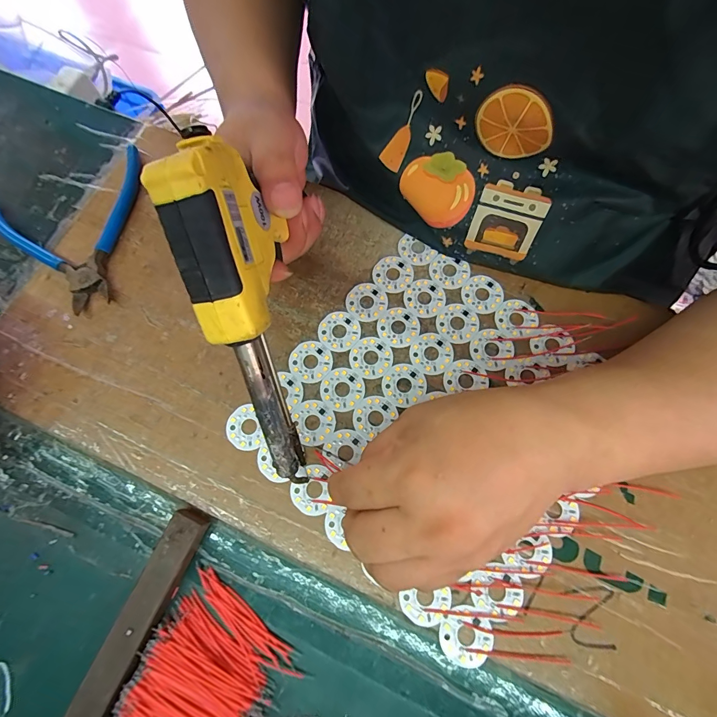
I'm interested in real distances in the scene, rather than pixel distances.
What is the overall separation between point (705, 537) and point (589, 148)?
24.4cm

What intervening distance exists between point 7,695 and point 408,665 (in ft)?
0.779

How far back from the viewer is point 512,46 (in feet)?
0.596

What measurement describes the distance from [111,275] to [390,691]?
34.3 cm

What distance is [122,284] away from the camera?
28.7 cm

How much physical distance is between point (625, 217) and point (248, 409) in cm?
27.9

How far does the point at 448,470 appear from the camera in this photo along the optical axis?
15.8cm

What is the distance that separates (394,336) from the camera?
0.269 meters

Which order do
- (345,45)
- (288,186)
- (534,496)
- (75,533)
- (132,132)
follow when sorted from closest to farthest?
(534,496) < (288,186) < (345,45) < (75,533) < (132,132)

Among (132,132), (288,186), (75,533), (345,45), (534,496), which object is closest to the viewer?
(534,496)

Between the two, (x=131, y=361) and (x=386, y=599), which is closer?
(x=386, y=599)

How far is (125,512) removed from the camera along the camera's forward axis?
24.4 centimetres

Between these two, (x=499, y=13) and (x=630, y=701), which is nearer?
(x=499, y=13)

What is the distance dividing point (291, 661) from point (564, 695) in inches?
6.23

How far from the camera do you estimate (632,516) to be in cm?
23.5

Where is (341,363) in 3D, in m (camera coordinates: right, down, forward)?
(-0.012, 0.004, 0.265)

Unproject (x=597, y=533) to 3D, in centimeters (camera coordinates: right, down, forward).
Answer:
(14.9, 10.9, 22.9)

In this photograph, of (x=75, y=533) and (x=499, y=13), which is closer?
(x=499, y=13)

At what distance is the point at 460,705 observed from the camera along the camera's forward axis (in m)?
0.211

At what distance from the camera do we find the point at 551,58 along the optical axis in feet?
0.574

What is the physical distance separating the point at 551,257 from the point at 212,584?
30.9cm

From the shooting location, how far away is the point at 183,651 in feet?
0.692

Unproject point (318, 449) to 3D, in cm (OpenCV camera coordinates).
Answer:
(-2.7, 6.2, 24.8)
